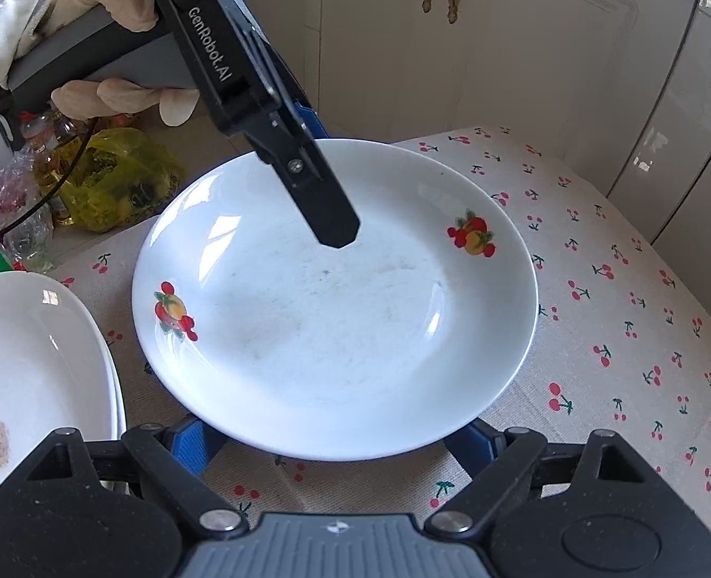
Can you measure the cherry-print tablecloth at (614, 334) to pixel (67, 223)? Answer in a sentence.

From the cherry-print tablecloth at (614, 334) to pixel (67, 223) it is 1.236 m.

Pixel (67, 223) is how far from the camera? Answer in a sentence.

The camera is separated from pixel (67, 223) by 0.905 m.

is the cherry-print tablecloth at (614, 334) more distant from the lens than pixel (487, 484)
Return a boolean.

True

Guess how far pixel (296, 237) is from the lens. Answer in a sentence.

Relative to the camera, pixel (296, 237) sits at a depth of 0.188 m.

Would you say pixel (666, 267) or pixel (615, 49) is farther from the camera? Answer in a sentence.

Between pixel (666, 267) and pixel (615, 49), the one lying at greater depth is pixel (615, 49).

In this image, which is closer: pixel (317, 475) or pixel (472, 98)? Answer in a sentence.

Between pixel (317, 475) and pixel (472, 98), the one closer to the camera is pixel (317, 475).

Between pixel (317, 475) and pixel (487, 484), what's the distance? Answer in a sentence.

Pixel (317, 475) and pixel (487, 484) are 0.093 m apart.

